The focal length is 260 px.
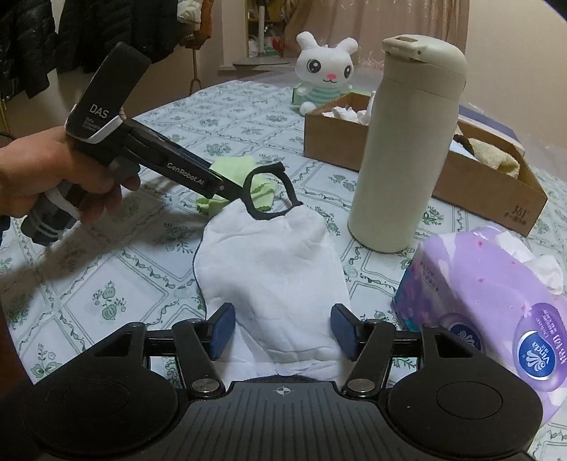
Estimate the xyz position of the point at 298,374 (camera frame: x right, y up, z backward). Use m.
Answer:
(0.008, -0.065, -0.123)

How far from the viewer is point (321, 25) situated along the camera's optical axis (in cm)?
155.0

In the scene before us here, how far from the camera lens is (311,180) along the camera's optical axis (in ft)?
1.002

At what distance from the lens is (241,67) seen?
1.398 metres

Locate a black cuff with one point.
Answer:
(247, 192)

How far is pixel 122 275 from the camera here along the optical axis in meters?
0.198

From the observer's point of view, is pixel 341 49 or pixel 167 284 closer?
pixel 167 284

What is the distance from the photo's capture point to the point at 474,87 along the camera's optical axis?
84.1 centimetres

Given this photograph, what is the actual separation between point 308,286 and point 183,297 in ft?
0.318

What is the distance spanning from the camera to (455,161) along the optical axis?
0.243 m

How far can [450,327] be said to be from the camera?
0.398 feet

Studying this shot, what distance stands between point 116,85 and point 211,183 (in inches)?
4.37

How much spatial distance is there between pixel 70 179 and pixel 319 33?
7.356 feet

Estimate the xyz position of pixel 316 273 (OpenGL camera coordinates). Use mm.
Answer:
(20, -16, -154)

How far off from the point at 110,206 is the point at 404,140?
24.2 centimetres

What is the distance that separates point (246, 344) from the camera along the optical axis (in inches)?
5.21

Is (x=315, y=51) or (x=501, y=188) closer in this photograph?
(x=501, y=188)

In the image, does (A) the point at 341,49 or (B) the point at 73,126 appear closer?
(B) the point at 73,126

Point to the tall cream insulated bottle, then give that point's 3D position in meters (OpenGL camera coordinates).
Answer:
(408,156), at (0.088, 0.062, -0.163)
